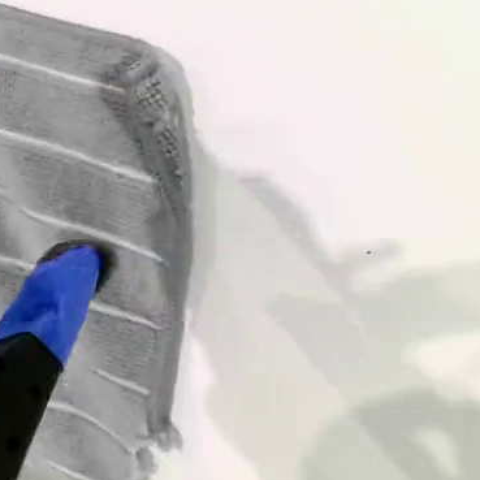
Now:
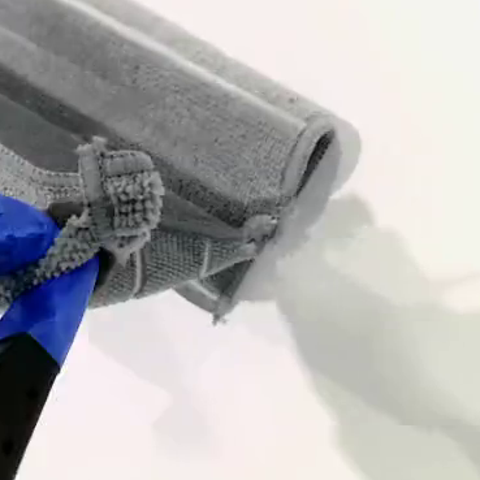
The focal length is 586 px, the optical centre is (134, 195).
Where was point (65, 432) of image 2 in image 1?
out of view
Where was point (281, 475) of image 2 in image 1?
out of view
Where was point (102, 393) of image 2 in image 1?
out of view
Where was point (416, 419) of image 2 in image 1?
out of view
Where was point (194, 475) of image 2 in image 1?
out of view
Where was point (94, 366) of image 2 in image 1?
out of view
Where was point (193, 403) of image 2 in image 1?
out of view
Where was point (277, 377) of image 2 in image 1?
out of view
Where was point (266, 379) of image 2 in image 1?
out of view
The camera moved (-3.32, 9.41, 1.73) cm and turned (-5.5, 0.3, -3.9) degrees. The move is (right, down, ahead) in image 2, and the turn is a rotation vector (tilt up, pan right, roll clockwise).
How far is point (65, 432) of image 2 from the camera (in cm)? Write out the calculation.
Same point in image 1: out of view, so can't triangulate
Estimated depth ≈ 25.2 cm
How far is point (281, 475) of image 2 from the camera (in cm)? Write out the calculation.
Same point in image 1: out of view, so can't triangulate
Estimated depth ≈ 21.1 cm
